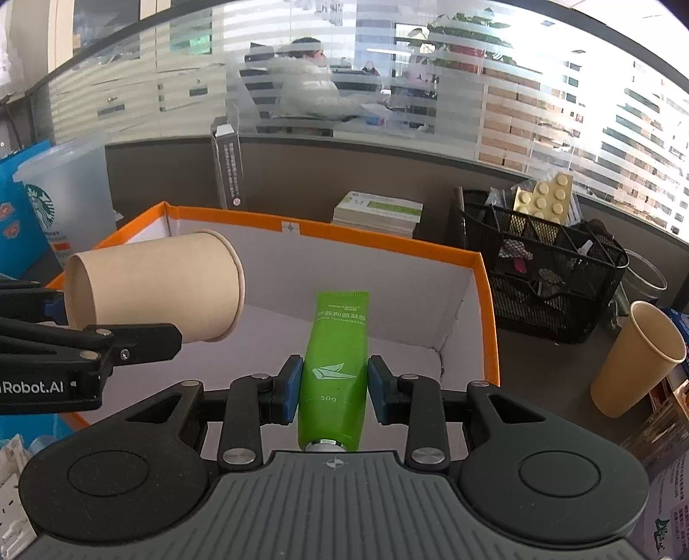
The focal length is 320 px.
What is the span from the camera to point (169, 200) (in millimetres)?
485

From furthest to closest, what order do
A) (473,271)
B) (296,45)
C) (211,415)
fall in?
(296,45) → (473,271) → (211,415)

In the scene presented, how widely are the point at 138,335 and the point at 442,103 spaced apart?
1.133 feet

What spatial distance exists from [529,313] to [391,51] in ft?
1.027

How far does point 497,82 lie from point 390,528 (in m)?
0.374

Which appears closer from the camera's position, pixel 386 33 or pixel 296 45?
pixel 386 33

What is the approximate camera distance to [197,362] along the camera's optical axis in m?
0.217

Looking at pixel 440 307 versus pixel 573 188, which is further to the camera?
pixel 573 188

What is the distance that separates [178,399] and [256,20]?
418 millimetres

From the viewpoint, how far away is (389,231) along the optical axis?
0.339 m

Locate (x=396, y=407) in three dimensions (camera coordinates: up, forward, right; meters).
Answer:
(-0.037, 0.093, 0.020)

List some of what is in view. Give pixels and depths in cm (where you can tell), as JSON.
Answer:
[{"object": "green tube", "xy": [336, 348], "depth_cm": 13.2}, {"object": "black mesh organiser", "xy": [538, 266]}]

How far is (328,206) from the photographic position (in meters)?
0.406

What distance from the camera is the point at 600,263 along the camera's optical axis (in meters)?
0.222

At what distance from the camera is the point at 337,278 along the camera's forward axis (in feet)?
0.837

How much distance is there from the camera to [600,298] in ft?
0.785

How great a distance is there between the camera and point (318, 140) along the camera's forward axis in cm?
35.8

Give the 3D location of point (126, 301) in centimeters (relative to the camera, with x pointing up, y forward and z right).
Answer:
(-0.7, 12.7, -9.5)
